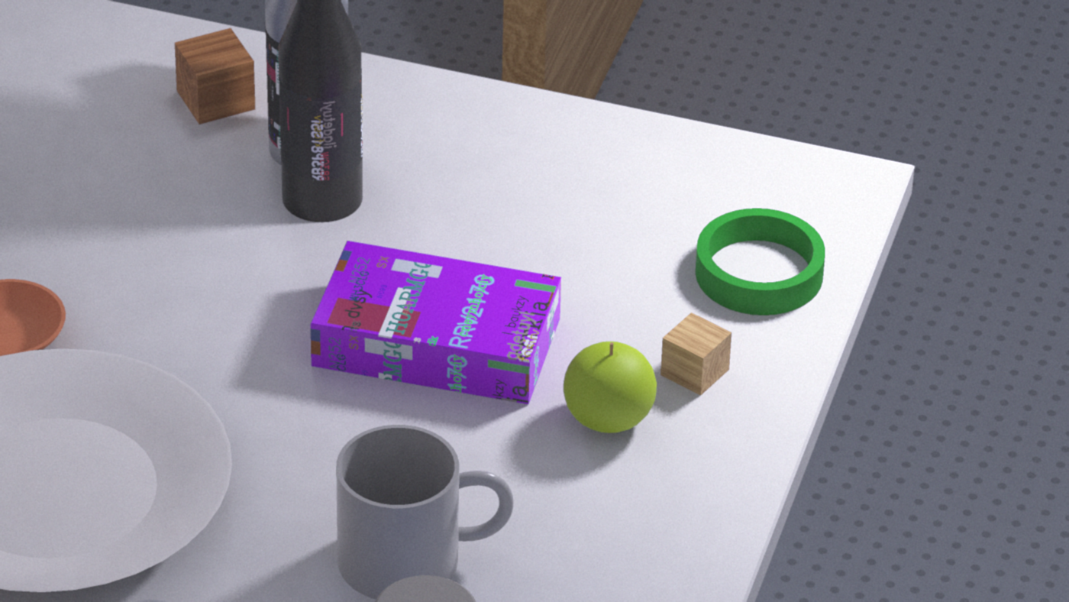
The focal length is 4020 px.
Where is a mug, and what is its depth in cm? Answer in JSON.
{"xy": [405, 507], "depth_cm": 260.9}
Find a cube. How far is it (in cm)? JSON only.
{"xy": [214, 76], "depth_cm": 302.8}
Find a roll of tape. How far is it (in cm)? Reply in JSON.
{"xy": [760, 292], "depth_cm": 288.0}
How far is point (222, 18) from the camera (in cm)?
469.3
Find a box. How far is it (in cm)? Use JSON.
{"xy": [436, 322], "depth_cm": 281.9}
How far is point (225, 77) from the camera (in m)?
3.034
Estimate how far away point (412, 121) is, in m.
3.059
